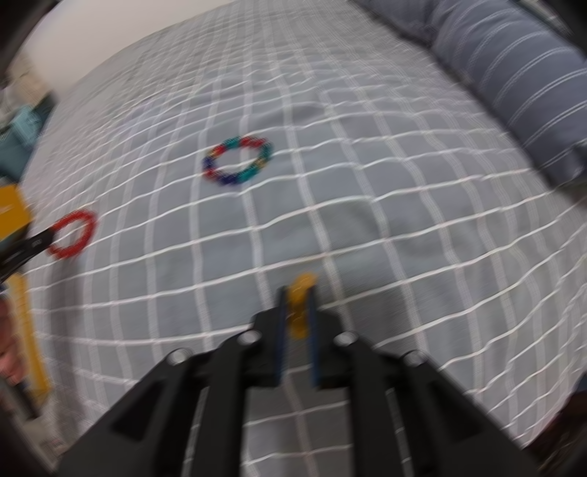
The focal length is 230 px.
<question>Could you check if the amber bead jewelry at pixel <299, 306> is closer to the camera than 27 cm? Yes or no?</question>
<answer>Yes.</answer>
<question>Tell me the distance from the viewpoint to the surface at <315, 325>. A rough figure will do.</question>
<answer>~8 cm.</answer>
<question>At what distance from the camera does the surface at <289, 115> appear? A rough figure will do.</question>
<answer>~22 cm.</answer>
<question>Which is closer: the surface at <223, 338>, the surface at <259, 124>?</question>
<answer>The surface at <223, 338>.</answer>
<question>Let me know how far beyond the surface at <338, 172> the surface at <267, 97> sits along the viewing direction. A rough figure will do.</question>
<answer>~7 cm.</answer>
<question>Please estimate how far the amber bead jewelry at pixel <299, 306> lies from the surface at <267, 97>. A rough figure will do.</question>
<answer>~26 cm.</answer>
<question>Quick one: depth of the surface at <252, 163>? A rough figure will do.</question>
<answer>~20 cm.</answer>
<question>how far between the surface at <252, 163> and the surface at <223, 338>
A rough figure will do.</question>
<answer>~15 cm.</answer>
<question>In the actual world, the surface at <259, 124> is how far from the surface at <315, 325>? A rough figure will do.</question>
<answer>~22 cm.</answer>
